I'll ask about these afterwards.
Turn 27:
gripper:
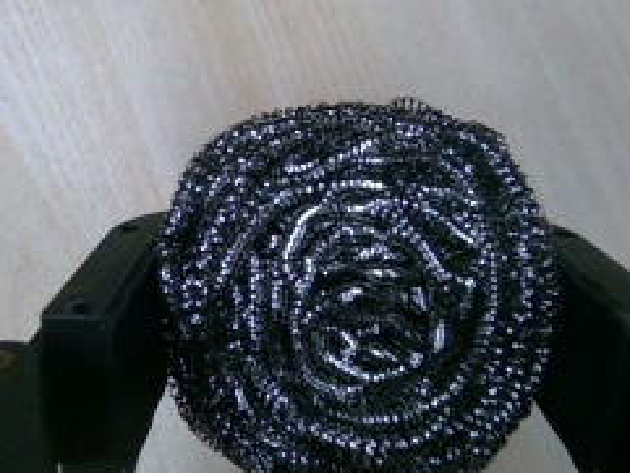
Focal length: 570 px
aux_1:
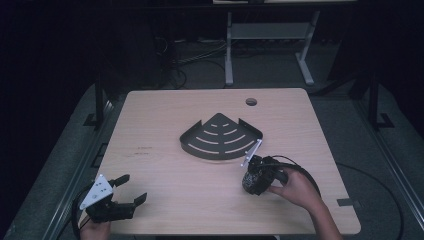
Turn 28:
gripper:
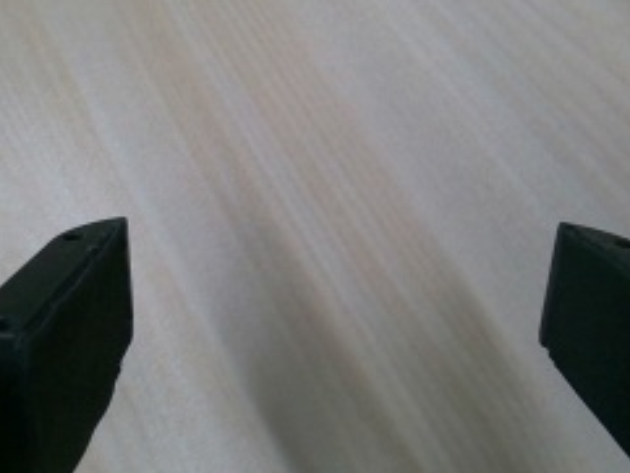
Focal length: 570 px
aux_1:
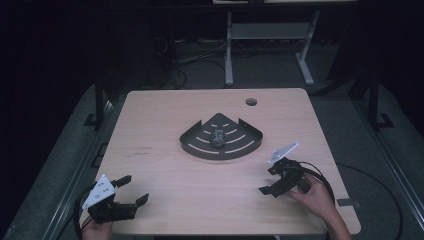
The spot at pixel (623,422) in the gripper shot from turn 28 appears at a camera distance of seventy-nine millimetres.
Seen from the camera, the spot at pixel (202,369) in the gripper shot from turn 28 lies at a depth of one hundred thirty-three millimetres.
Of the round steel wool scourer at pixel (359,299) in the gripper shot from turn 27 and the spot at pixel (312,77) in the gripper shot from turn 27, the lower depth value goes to the round steel wool scourer at pixel (359,299) in the gripper shot from turn 27.
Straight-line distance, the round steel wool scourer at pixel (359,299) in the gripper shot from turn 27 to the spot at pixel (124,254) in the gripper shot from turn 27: thirty-three millimetres.
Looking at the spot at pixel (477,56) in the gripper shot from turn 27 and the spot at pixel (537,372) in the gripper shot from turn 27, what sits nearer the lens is the spot at pixel (537,372) in the gripper shot from turn 27.
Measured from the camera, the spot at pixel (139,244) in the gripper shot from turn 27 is seventy-nine millimetres away.
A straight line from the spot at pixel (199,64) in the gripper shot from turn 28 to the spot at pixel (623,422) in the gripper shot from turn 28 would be one hundred twenty-three millimetres long.
